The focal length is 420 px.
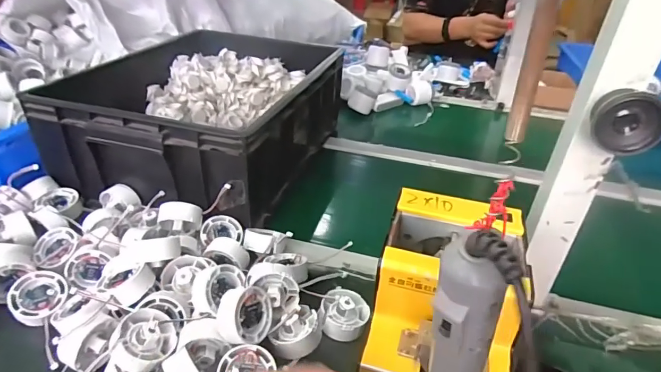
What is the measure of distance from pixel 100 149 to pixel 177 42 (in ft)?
1.208

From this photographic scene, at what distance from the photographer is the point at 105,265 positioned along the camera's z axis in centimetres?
48.7

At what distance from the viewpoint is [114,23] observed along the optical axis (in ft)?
2.742

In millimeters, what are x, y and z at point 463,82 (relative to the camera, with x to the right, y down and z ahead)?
(372, -289, 1187)

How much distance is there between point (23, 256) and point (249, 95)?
1.570ft

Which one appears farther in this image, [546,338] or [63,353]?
[546,338]

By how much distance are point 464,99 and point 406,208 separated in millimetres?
770

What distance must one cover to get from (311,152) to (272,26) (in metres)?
0.421

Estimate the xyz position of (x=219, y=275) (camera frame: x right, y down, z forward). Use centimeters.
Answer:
(-11.4, 9.2, 43.7)

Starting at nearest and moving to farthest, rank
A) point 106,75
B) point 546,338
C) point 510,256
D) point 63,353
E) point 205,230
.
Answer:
point 510,256 < point 63,353 < point 546,338 < point 205,230 < point 106,75

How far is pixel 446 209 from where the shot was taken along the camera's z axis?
431 millimetres

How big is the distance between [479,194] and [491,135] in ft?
0.524

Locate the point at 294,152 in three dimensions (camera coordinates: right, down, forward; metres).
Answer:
(-0.061, -0.057, 0.725)

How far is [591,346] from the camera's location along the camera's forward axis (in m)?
0.471

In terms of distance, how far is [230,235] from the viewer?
0.576m

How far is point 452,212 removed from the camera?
1.404 feet

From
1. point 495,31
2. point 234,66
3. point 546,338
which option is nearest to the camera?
point 546,338

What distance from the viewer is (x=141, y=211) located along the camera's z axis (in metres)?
0.603

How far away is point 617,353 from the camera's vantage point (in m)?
0.465

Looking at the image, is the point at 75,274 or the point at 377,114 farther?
the point at 377,114

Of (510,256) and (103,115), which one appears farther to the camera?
(103,115)

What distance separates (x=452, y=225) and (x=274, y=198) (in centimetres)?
32.6

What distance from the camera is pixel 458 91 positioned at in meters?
1.165
